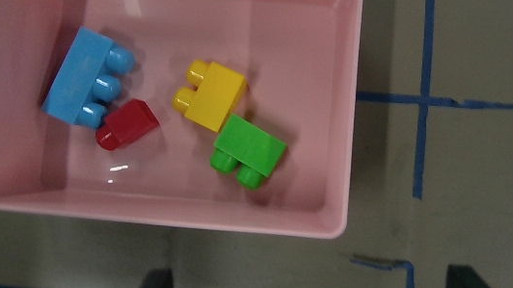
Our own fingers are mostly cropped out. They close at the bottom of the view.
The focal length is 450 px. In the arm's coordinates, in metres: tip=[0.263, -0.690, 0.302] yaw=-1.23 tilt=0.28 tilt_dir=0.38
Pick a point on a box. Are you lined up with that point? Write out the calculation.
Box: pixel (343, 76)
Spot straight below the gripper: (294, 231)
Offset right in the image ≈ 0.048 m
Offset up in the image ≈ 0.137 m
Image right, in the arm's axes = (cos(yaw), sin(yaw)) = (cos(-1.23), sin(-1.23)) = (0.334, -0.942)
Image up, in the arm's axes = (-sin(yaw), cos(yaw)) = (0.942, 0.334)
Move = offset right × image right + offset up × image up = 0.048 × (0.334, -0.942) + 0.137 × (0.942, 0.334) = (0.145, 0.001) m
Target = tip + move = (0.263, -0.690) + (0.145, 0.001) = (0.408, -0.689) m
Length of the move = √(0.145² + 0.001²) = 0.145 m
Lined up (within 0.02 m)? 0.145 ≥ 0.02, so no
